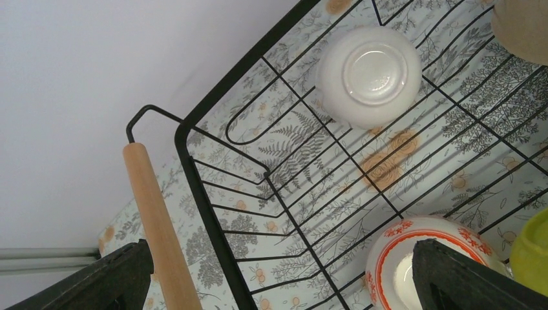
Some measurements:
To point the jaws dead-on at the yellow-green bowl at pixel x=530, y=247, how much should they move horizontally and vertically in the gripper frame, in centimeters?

16.2 cm to the right / 5.8 cm down

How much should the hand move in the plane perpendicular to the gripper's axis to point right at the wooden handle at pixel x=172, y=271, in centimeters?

6.8 cm to the left / 7.0 cm down

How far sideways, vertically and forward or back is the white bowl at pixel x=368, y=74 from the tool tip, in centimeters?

8.5 cm to the right / 2.8 cm up / 20.5 cm forward

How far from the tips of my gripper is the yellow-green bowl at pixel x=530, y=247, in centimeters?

18.5 cm

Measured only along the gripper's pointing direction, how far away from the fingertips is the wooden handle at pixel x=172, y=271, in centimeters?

5.6 cm

